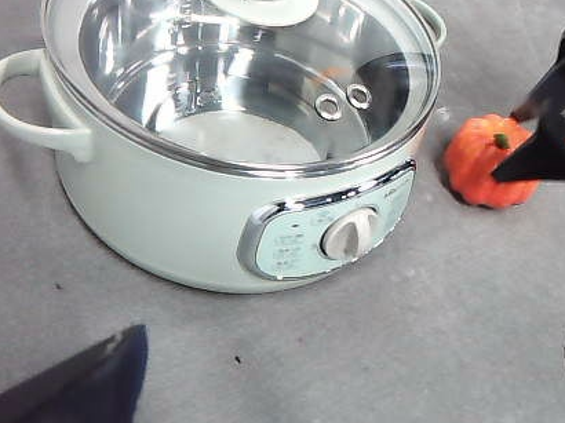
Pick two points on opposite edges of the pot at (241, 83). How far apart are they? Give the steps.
Real size ≈ 24.1 cm
Edge pixels: (43, 3), (405, 201)
Apparent size = sqrt((405 - 43)^2 + (201 - 3)^2) = 413 px
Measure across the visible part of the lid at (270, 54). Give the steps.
Real size ≈ 23.9 cm
Edge pixels: (45, 1), (435, 93)
Apparent size = sqrt((435 - 45)^2 + (93 - 1)^2) = 401 px
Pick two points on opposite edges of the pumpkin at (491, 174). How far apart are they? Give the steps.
Real size ≈ 7.6 cm
Edge pixels: (481, 117), (497, 207)
Apparent size = sqrt((497 - 481)^2 + (207 - 117)^2) = 91 px
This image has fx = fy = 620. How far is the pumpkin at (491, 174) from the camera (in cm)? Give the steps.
Distance from the camera = focal length * real size / apparent size = 620 * 7.6 / 91 = 51.8 cm
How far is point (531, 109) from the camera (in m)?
0.476
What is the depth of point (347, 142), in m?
0.485
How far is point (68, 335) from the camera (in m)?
0.388
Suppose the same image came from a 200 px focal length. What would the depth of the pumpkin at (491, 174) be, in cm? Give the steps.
Distance from the camera = focal length * real size / apparent size = 200 * 7.6 / 91 = 16.7 cm
